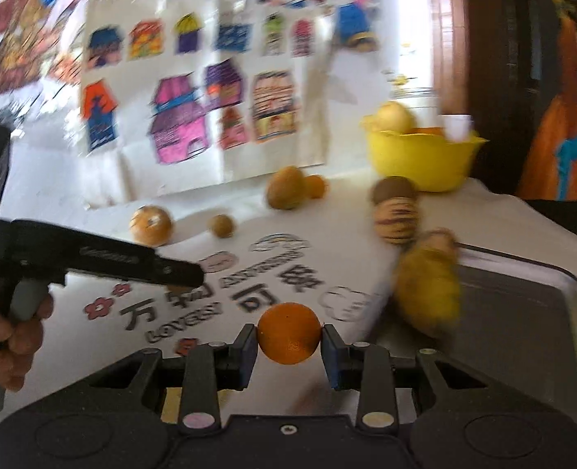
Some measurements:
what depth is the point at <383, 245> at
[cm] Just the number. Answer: 31.1
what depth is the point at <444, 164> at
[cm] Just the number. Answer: 39.6
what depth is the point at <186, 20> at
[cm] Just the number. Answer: 28.7
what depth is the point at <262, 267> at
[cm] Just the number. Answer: 28.2
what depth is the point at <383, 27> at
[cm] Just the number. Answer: 46.2
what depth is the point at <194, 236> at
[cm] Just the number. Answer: 34.2
